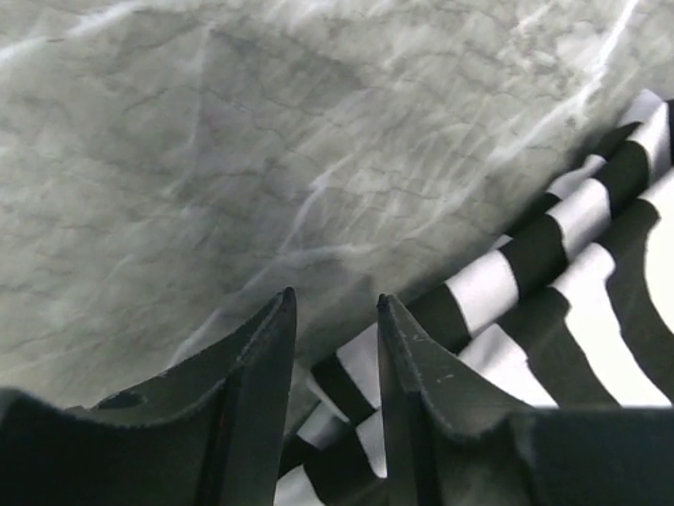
Q1. What is the direct line distance between the striped cloth at (628, 265) and pixel (425, 250), in metres? Answer in a sentence.
A1. The vector from the striped cloth at (628, 265) to pixel (425, 250) has a length of 0.066 meters.

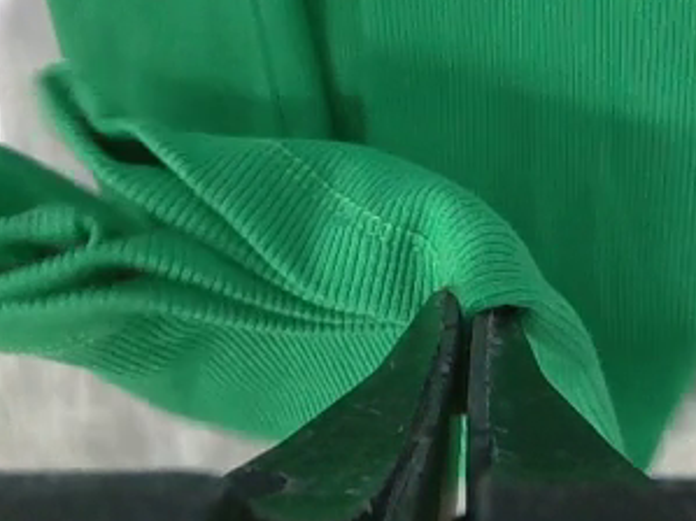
Q2. What is the direct line distance between the bunched hem at (182, 252) and pixel (403, 464), in metres? Answer in a sentence.
A2. The vector from the bunched hem at (182, 252) to pixel (403, 464) has a length of 0.105 meters.

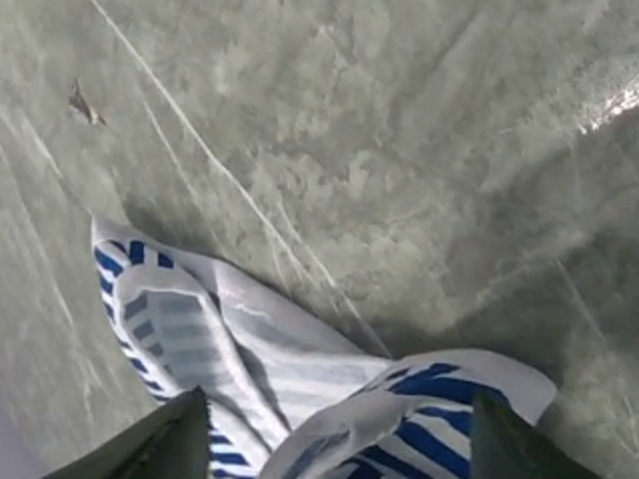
Q3. What is the direct line distance between pixel (440, 444) and pixel (58, 310), in metres? Answer in a sentence.
A3. The vector from pixel (440, 444) to pixel (58, 310) has a length of 0.301 meters.

